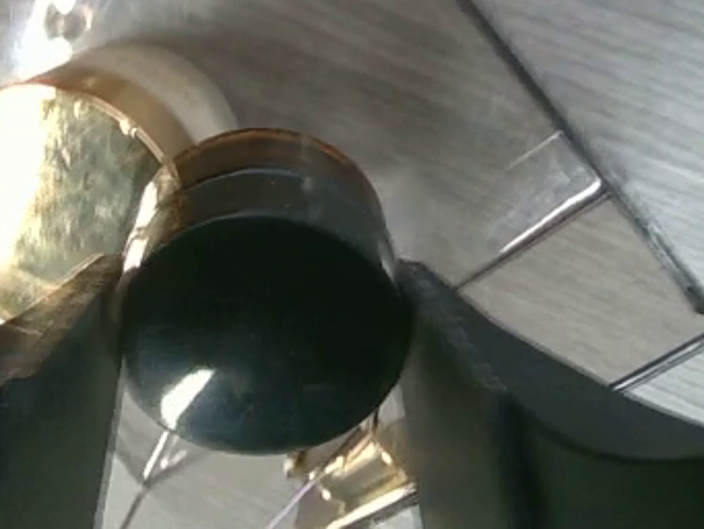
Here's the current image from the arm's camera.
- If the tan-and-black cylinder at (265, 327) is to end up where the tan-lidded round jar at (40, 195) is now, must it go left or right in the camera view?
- left
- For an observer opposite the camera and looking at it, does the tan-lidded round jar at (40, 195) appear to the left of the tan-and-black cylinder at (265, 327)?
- no
